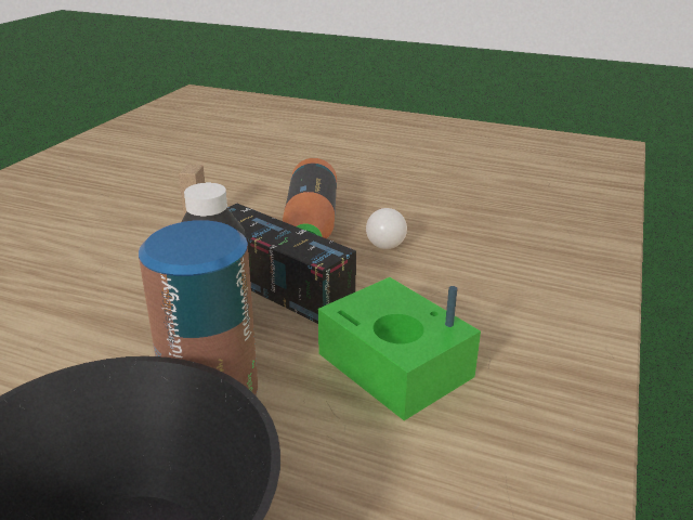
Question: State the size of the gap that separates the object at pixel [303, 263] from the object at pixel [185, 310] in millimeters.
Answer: 78

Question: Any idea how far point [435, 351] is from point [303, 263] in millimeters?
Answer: 136

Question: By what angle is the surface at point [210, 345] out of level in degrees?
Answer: 90

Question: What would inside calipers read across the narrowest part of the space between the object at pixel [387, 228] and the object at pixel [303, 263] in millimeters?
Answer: 80

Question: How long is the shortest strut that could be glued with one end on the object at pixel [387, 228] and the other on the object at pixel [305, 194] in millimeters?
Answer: 31

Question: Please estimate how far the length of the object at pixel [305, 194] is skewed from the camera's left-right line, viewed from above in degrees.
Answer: 89

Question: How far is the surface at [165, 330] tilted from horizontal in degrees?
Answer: 90

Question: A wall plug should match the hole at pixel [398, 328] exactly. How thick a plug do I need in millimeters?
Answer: 36

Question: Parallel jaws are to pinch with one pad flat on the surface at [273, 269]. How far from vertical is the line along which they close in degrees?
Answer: 90

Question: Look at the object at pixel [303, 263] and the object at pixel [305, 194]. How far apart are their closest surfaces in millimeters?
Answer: 9

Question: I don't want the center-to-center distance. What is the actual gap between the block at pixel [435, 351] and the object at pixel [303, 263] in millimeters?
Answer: 25

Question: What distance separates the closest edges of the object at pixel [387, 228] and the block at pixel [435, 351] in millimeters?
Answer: 105

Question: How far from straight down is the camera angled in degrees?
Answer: 60

